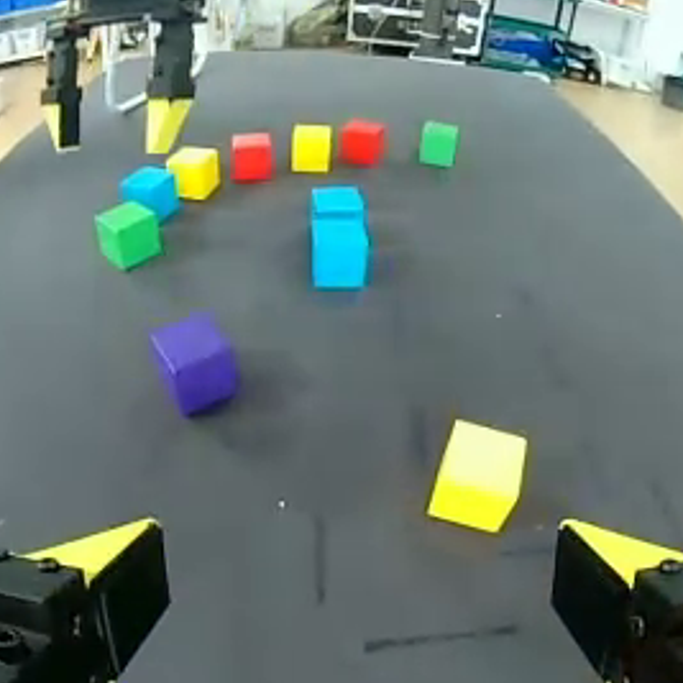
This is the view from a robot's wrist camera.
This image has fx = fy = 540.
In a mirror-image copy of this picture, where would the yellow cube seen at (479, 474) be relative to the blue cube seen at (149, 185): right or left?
Left
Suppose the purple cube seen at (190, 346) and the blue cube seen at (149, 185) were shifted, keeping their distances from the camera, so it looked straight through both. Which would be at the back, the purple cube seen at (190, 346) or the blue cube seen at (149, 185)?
The blue cube
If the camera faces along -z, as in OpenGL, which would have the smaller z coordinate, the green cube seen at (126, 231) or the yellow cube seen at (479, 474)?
The green cube
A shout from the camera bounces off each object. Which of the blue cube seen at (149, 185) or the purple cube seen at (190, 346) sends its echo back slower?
The blue cube
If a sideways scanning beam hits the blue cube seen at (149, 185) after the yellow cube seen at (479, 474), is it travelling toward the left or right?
Left
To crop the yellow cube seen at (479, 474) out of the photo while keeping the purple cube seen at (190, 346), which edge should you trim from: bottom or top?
Bottom
